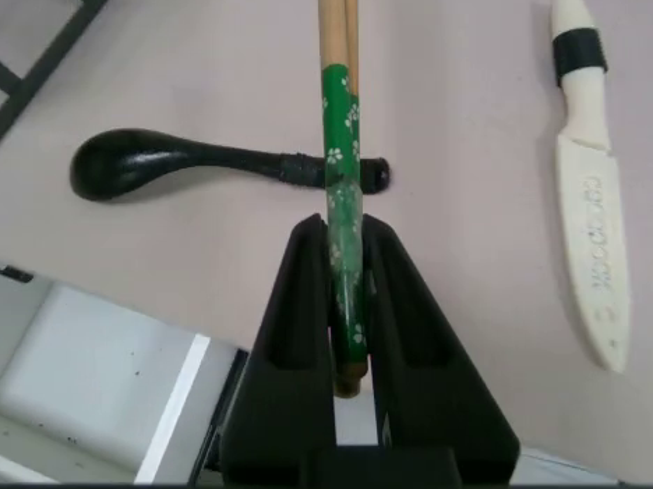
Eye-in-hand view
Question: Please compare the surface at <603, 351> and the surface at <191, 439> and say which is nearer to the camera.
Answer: surface at <603, 351>

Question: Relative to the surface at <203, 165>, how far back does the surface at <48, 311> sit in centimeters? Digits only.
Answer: 39.9

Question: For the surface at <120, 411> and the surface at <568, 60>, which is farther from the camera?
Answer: surface at <120, 411>

